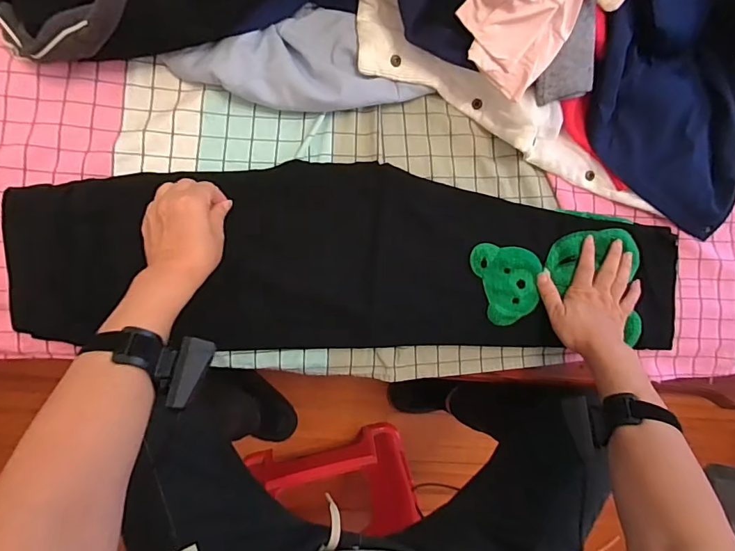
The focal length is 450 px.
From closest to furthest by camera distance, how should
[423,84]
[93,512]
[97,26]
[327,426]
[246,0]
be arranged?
[93,512], [97,26], [246,0], [423,84], [327,426]

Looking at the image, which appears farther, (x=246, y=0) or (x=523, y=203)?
(x=523, y=203)

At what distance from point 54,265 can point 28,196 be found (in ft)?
0.255

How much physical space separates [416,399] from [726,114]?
0.768m

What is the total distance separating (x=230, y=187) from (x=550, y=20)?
1.404 ft

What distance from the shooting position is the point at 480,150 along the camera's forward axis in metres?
0.623

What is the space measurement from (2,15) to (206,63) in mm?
221

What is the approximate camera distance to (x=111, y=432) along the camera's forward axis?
0.373 m

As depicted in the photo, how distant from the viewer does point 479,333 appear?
618 millimetres

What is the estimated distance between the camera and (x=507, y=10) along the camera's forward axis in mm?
509

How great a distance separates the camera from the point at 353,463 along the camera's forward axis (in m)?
0.957

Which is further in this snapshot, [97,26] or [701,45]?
[701,45]

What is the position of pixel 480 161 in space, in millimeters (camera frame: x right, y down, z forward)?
(158, -158, 623)

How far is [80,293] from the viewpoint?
517mm

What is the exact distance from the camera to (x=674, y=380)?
65.4 cm

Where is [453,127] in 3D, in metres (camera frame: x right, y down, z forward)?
(0.119, -0.204, 0.620)

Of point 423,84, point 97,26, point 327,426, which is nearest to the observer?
point 97,26

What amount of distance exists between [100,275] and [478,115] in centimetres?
51.5

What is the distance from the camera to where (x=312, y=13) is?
577 mm

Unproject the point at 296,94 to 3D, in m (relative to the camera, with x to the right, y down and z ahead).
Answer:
(-0.087, -0.222, 0.555)

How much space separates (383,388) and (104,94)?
34.35 inches

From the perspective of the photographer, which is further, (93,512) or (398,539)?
(398,539)

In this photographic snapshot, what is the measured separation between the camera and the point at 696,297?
2.121 feet
